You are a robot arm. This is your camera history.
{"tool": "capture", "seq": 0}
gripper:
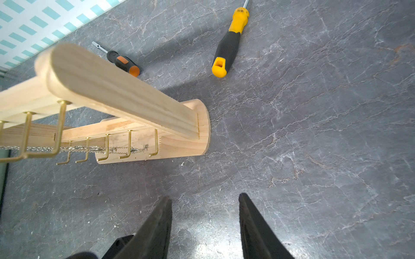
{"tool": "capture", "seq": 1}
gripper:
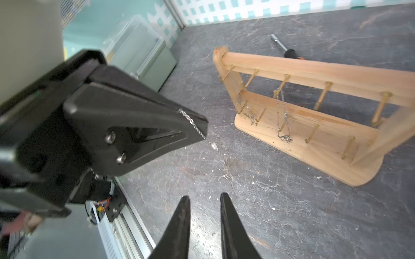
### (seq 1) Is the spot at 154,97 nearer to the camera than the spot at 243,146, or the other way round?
spot at 154,97

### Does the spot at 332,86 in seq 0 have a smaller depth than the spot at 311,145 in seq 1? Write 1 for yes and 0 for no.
1

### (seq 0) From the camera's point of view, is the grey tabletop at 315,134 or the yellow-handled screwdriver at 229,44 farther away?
yellow-handled screwdriver

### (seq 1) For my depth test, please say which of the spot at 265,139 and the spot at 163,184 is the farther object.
spot at 163,184

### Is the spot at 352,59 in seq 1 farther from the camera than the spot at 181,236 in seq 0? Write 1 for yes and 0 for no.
1

